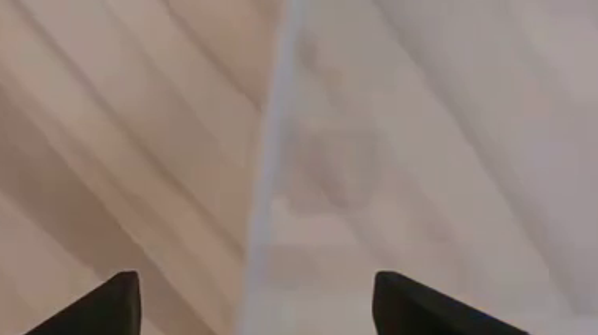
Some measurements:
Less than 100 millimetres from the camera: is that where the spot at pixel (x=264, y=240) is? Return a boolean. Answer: False
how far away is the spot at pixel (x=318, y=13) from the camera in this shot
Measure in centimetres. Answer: 17.8 centimetres.
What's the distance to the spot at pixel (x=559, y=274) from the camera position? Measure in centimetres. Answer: That's 20.8 centimetres.
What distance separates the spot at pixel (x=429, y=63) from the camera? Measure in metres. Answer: Maybe 0.187 metres.
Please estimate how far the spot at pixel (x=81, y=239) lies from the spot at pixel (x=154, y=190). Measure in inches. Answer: ~1.3 inches
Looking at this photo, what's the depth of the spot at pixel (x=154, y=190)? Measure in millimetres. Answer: 176 millimetres from the camera.
